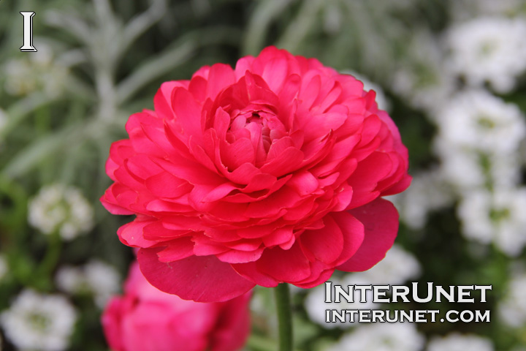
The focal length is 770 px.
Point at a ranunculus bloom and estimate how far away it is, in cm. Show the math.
Location: (257, 178)
Opposite edges: (106, 205), (406, 150)
Size in pixels = √((406 - 106)² + (205 - 150)²) = 305 px
True size ≈ 8.3 cm
Distance from the camera = focal length · true size / size in pixels = 770 · 8.3 / 305 = 21.0 cm
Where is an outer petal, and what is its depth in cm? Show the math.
Location: (193, 277)
Opposite edges: (139, 264), (250, 289)
Size in pixels = √((250 - 139)² + (289 - 264)²) = 114 px
True size ≈ 3.1 cm
Distance from the camera = focal length · true size / size in pixels = 770 · 3.1 / 114 = 20.9 cm
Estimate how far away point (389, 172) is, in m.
0.21
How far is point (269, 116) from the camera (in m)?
0.21
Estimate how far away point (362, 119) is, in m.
0.21
